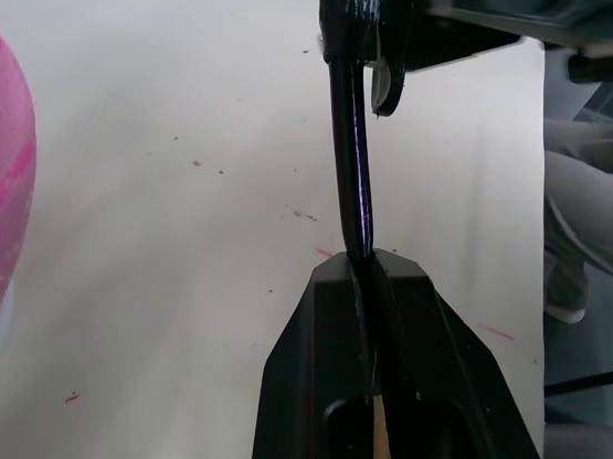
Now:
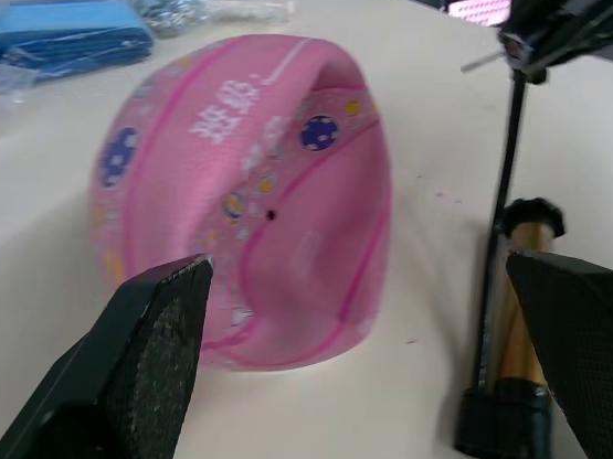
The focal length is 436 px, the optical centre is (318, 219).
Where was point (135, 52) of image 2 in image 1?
out of view
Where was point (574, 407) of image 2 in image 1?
on the gripper
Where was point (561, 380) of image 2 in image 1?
on the gripper
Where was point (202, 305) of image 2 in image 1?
on the gripper
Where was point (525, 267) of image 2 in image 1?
on the gripper
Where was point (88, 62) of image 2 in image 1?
out of view
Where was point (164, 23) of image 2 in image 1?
out of view
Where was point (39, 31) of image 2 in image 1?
out of view
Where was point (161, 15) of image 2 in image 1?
out of view
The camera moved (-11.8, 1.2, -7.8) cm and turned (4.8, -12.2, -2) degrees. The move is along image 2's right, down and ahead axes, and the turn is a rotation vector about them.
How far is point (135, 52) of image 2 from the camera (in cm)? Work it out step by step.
Same point in image 1: out of view, so can't triangulate
Depth by eye ≈ 49.4 cm
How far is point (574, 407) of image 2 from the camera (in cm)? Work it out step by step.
Same point in image 1: it moves with the camera, so can't triangulate
Depth by eye ≈ 7.6 cm
